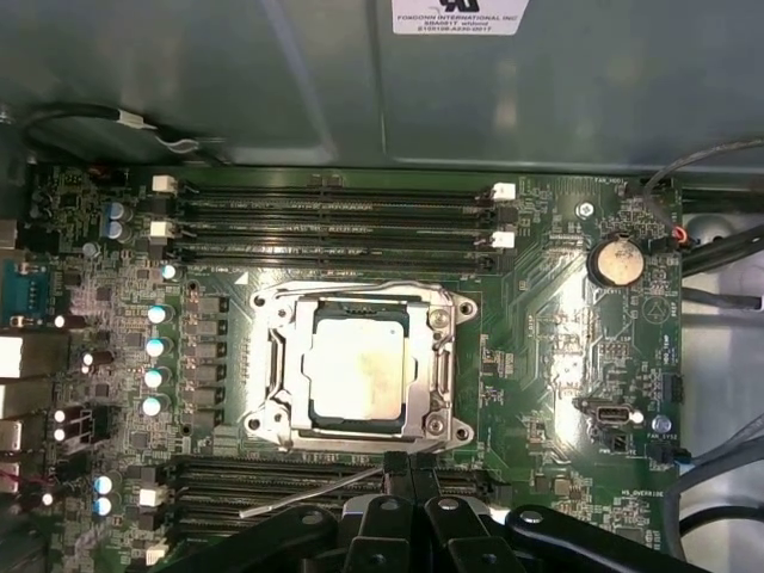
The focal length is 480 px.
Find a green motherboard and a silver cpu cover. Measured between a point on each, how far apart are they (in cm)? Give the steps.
Green motherboard: at (568, 345), depth ~ 21.1 cm
Silver cpu cover: at (351, 358), depth ~ 20.6 cm
Difference across the image ~ 9.7 cm
Depth difference = 21.1 - 20.6 = 0.5 cm
Distance = sqrt(difference across the image**2 + depth difference**2) = sqrt(9.7**2 + 0.5**2) = 9.7 cm
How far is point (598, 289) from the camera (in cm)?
21.2
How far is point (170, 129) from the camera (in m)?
0.193
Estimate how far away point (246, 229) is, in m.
0.218
